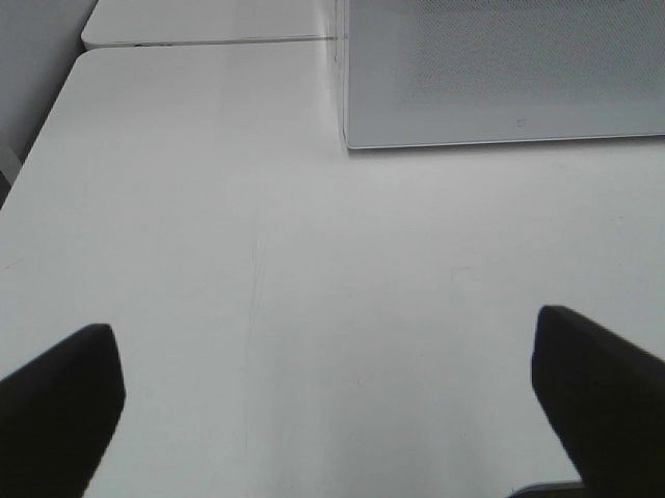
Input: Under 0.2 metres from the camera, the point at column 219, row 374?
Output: Nope.
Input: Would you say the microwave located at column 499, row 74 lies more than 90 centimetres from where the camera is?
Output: Nope.
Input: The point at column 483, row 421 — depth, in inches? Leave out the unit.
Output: 13.7
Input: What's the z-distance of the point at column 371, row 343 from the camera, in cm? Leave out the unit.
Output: 39.0
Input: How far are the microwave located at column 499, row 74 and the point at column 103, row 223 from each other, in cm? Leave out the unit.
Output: 39.1
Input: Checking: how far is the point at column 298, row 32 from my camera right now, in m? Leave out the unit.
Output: 0.713
